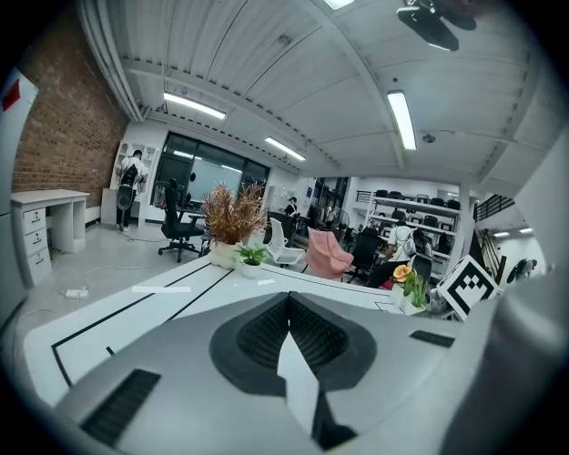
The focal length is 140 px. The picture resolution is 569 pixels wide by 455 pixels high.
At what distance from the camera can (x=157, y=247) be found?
1761 millimetres

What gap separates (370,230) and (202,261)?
3.05 m

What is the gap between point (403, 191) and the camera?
402.0cm

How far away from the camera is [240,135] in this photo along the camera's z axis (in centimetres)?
323.8

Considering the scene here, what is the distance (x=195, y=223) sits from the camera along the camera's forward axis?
1.72m

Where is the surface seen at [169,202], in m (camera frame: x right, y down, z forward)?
(-1.484, -0.321, 1.469)

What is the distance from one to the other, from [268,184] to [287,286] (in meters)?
4.35

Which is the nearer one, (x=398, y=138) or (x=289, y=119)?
(x=398, y=138)

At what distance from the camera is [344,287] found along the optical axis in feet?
1.49

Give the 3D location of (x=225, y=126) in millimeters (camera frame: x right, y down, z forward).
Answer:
(-1512, -2561, 2882)

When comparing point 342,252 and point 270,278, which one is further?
point 342,252

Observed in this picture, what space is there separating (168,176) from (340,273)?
448.6 centimetres

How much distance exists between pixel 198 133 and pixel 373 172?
4.74 m

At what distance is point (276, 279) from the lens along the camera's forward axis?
41.3 centimetres

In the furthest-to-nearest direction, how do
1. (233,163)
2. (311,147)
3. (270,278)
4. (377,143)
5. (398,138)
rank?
(233,163)
(311,147)
(377,143)
(398,138)
(270,278)

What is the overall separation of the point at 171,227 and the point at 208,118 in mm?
2827

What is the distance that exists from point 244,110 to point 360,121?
201.0cm

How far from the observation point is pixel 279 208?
4.53 m

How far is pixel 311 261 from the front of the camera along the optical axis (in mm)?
2076

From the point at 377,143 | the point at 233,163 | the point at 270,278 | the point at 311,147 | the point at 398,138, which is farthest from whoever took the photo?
the point at 233,163

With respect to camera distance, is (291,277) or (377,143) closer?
(291,277)

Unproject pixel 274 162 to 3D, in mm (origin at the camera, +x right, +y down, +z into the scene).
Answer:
(-335, -2167, 4306)

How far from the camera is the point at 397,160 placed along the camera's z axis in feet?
7.94
